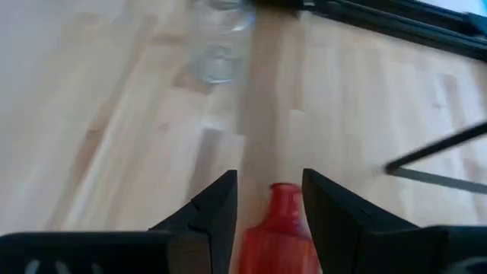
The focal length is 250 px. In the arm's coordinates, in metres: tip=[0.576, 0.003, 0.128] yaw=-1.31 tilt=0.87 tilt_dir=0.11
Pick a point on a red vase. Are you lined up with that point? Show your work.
Red vase: at (278, 247)
Going straight down, the gripper lands at: (234, 224)
Error right in the image ≈ 0.033 m
Error up in the image ≈ -0.019 m
Image right, in the arm's axes = (cos(yaw), sin(yaw)) = (cos(-1.31), sin(-1.31)) = (0.258, -0.966)
Image up, in the arm's axes = (-sin(yaw), cos(yaw)) = (0.966, 0.258)
Move = error right × image right + error up × image up = 0.033 × (0.258, -0.966) + (-0.019) × (0.966, 0.258) = (-0.010, -0.037) m
New position = tip + move = (0.576, 0.003) + (-0.010, -0.037) = (0.566, -0.034) m
Distance to move = √((-0.010)² + (-0.037)²) = 0.038 m
Lined up (within 0.02 m)? 0.038 ≥ 0.02, so no
